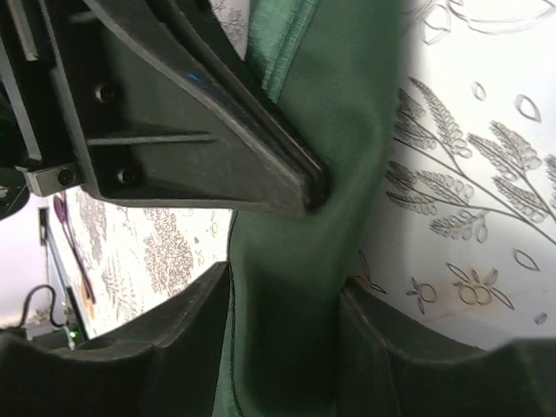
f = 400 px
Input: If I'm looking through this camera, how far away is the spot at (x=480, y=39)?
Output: 0.101 metres
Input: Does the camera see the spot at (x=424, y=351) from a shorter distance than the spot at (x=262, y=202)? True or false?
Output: true
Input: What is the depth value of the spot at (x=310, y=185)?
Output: 0.114 metres
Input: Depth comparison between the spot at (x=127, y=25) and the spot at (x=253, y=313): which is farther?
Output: the spot at (x=253, y=313)
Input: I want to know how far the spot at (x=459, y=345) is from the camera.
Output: 0.074 metres
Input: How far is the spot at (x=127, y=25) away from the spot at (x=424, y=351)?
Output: 0.115 metres
